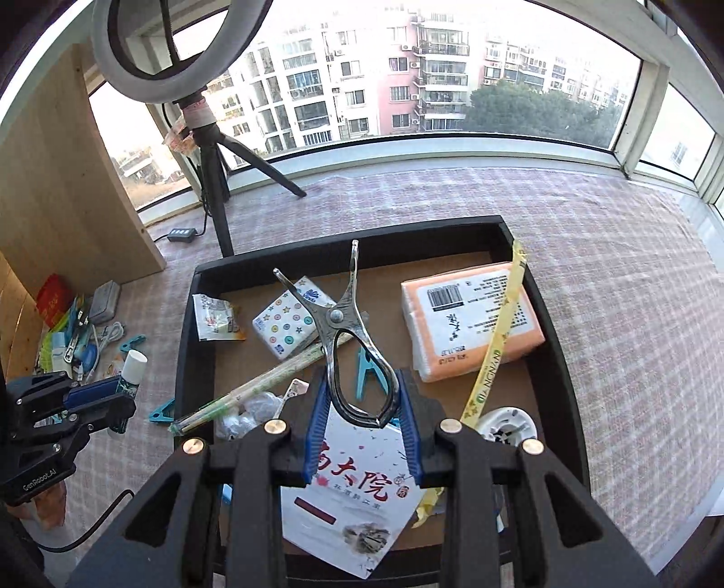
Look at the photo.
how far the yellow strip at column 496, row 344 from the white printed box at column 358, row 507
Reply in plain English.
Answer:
The distance is about 6 inches.
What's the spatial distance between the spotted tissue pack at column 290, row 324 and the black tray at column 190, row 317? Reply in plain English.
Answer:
I'd say 4 inches.
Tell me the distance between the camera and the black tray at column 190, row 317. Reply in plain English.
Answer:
10 inches from the camera.
